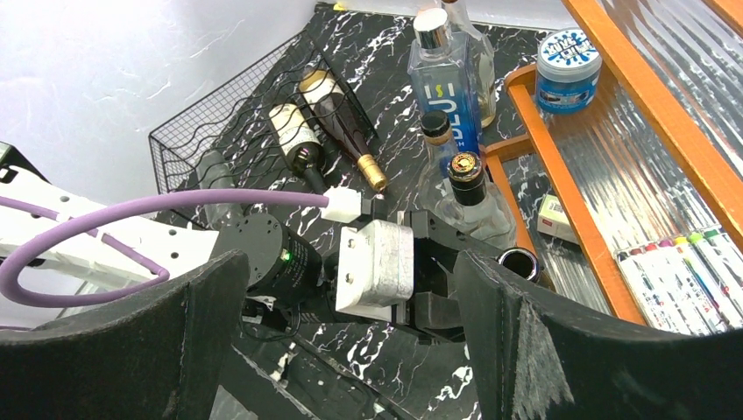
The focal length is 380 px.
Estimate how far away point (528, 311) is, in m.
0.09
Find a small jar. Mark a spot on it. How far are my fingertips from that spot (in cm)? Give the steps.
Where the fingertips would meet: at (352, 259), depth ≈ 14.9 cm
Small jar: at (569, 60), depth ≈ 39.1 cm
Forward = object depth − fingertip depth = 39.1 − 14.9 = 24.2 cm
Right of the fingertips ≈ 21.3 cm
Down from the fingertips ≈ -17.7 cm
Total distance = √(forward² + right² + down²) = √(24.2² + 21.3² + (-17.7)²) = 36.8 cm
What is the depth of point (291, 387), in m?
0.56
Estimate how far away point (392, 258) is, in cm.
20.8
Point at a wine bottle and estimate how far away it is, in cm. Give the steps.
Position in the image: (321, 91)
Opposite edges: (334, 138), (358, 123)
Apparent span = √((358 − 334)² + (138 − 123)²) = 28 px
True span ≈ 5.2 cm
Distance from the camera = focal length × true span / apparent span = 380 × 5.2 / 28 = 70.6 cm
